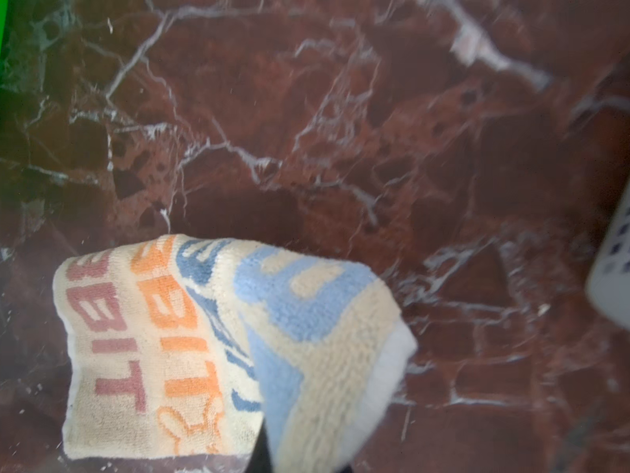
- Camera-to-spot at pixel column 308, row 81 range?
(A) 11.3 centimetres
(B) 19.5 centimetres
- B
- Camera-to-spot at pixel column 427, row 355 range?
(A) 9.1 centimetres
(B) 17.9 centimetres
- B
- Camera-to-spot at pixel column 438, row 68 range?
(A) 18.8 centimetres
(B) 63.0 centimetres
(C) 34.4 centimetres
- A
